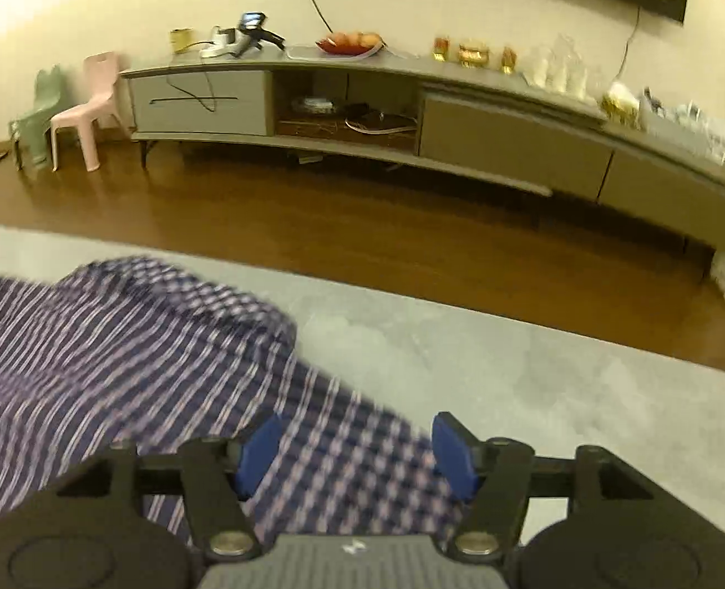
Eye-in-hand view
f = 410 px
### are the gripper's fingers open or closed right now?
open

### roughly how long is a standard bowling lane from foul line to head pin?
about 18 m (60 ft)

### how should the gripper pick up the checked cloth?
Pinch a raised fold gently between the fingers and lift slowly so it doesn't drag.

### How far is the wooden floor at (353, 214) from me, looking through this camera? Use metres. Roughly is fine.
1.3

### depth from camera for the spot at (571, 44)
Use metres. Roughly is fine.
1.1

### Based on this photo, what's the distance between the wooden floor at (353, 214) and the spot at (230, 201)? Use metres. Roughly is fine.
0.4

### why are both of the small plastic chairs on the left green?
They aren't both green; one is green and the other is pink.

